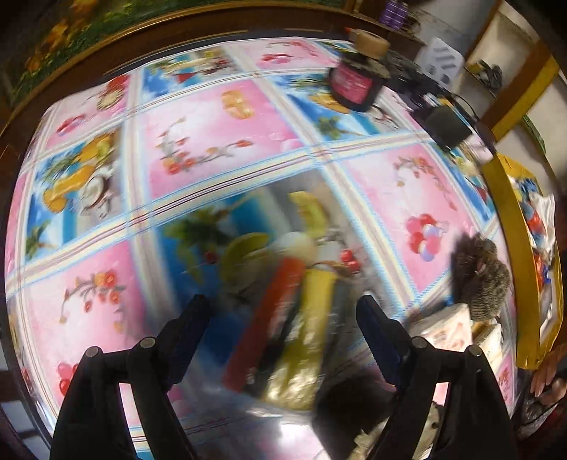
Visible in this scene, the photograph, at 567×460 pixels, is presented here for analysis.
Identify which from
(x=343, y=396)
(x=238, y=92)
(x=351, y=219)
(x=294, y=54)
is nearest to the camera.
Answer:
(x=343, y=396)

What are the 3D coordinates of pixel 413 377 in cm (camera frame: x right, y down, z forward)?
(4.3, 4.6, 5.1)

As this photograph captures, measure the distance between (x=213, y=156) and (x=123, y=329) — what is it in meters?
0.141

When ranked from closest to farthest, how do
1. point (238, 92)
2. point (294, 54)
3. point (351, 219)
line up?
point (351, 219) → point (238, 92) → point (294, 54)

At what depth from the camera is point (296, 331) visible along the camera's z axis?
0.317 feet

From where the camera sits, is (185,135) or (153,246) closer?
(153,246)

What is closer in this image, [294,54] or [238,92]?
[238,92]

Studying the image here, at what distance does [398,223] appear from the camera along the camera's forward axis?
154 mm

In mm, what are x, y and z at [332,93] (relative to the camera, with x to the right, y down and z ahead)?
(56, -162, 199)

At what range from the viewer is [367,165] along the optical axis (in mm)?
171

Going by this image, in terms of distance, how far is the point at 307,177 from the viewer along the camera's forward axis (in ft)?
0.514

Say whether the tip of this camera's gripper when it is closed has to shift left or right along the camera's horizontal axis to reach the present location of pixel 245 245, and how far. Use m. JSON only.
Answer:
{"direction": "left", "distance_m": 0.023}

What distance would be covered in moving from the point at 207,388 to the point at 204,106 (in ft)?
0.760

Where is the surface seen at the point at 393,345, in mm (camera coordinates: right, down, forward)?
(44, 42, 70)

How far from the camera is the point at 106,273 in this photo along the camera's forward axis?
11.1 cm

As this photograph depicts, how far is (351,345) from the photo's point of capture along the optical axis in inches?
4.74

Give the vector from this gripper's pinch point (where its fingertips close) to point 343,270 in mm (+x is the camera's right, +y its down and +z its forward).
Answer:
(40, -14, 6)

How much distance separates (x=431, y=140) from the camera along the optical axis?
21.0cm

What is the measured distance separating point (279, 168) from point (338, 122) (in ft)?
0.290

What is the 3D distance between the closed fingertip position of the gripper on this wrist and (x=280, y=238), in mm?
35

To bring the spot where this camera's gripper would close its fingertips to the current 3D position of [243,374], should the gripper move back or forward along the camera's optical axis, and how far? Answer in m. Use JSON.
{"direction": "back", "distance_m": 0.042}

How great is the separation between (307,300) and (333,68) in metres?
0.256

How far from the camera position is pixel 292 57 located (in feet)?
0.770

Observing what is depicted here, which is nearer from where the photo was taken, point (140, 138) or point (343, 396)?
point (343, 396)

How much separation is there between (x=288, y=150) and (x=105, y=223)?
15.4cm

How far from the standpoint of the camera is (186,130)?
16.1cm

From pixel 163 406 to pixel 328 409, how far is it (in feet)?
0.352
